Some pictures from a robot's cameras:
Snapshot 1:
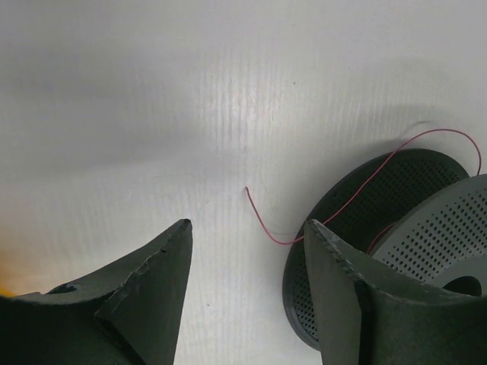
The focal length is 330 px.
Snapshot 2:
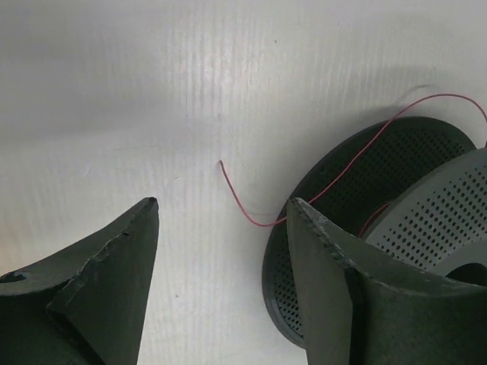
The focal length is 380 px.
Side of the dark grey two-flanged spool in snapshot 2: right.
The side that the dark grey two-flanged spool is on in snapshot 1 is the right.
